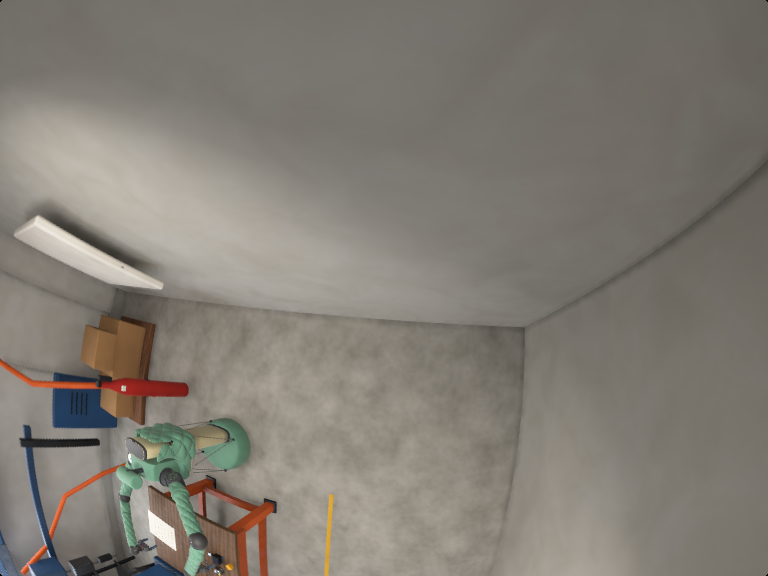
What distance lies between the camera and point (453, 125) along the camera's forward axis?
511 mm

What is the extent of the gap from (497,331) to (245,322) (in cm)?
246.9

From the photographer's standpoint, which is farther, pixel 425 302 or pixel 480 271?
pixel 425 302

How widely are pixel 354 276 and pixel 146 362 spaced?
10.559ft

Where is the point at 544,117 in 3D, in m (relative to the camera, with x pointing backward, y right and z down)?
(-0.436, 0.315, -0.335)

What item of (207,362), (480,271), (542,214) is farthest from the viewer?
(207,362)

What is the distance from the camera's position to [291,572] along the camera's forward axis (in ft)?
6.08

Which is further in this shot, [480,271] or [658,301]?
[480,271]

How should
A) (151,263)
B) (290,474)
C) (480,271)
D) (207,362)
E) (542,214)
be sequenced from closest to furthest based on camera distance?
(542,214) < (480,271) < (151,263) < (290,474) < (207,362)

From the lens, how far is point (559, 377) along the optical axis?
160.3cm

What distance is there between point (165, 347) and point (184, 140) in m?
3.28

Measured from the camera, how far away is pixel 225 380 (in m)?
2.57

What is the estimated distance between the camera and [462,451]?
215.0 cm

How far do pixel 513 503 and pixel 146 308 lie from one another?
475.9 cm

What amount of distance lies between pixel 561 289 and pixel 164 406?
13.237 ft

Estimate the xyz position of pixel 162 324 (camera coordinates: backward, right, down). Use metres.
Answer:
(-2.866, -2.789, 0.460)

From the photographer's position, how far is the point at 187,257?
143.9 cm

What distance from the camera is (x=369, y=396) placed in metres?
2.39

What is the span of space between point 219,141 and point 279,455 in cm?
266.8

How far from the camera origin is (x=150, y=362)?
8.972 ft

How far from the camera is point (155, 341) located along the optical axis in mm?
2811

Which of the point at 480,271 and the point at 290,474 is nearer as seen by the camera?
the point at 480,271

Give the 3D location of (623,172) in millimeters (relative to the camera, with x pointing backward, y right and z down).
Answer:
(-501, 595, -287)
